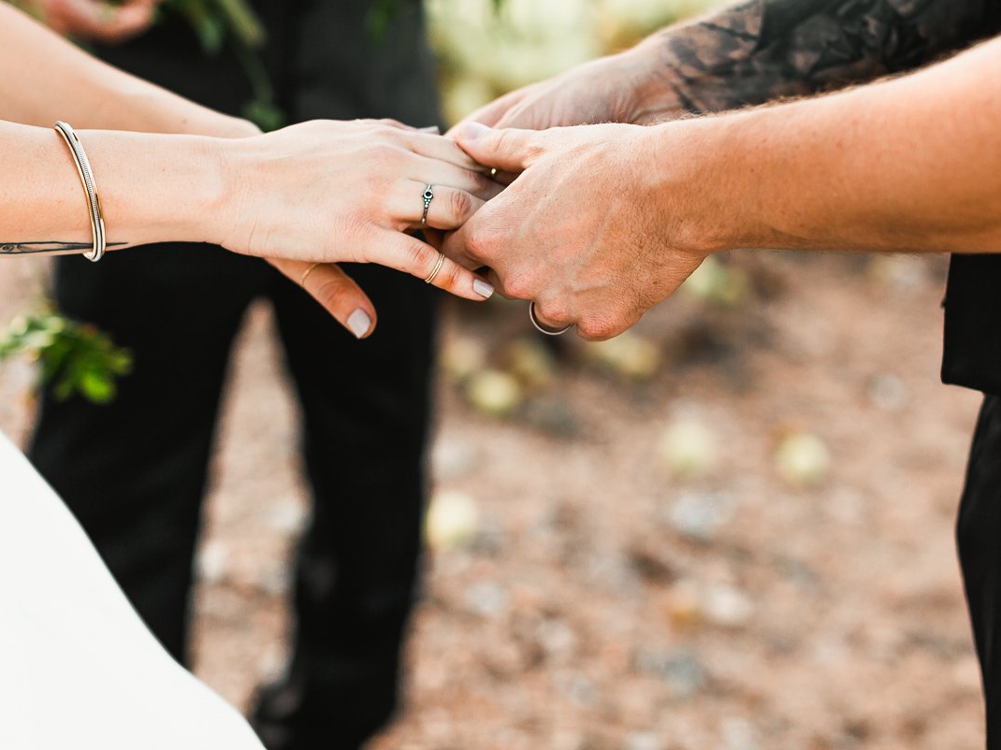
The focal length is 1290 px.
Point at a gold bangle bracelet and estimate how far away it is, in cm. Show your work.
Position in the image: (89, 191)
Opposite edges: (66, 123), (103, 255)
Apparent size = √((103 - 66)² + (255 - 123)²) = 137 px
Physical size ≈ 6.6 cm
Distance = focal length · physical size / apparent size = 1290 · 6.6 / 137 = 62.1 cm
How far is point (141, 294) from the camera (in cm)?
90.9
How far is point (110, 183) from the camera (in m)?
0.63
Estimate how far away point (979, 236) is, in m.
0.57
